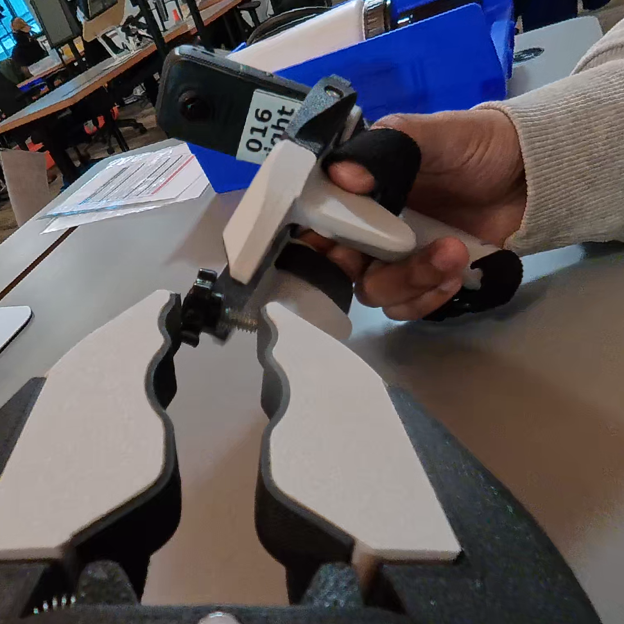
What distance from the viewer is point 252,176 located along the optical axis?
0.48 m

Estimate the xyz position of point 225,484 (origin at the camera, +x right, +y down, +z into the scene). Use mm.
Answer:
(-46, 86, 217)

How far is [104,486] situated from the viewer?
0.215ft

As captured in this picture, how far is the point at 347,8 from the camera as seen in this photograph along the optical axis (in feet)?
1.28

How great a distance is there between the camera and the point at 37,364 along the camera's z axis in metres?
0.35

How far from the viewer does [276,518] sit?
71mm

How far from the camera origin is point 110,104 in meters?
2.30

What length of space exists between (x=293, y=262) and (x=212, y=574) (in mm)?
140

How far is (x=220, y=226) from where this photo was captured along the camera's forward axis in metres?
0.44

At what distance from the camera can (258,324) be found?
0.428 ft

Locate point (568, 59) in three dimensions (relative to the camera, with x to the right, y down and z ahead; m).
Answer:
(0.225, -0.232, 0.488)

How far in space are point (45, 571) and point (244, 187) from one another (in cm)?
47.6

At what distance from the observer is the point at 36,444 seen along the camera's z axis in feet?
0.23

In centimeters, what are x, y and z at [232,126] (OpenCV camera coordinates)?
(-4.8, -10.2, 25.1)
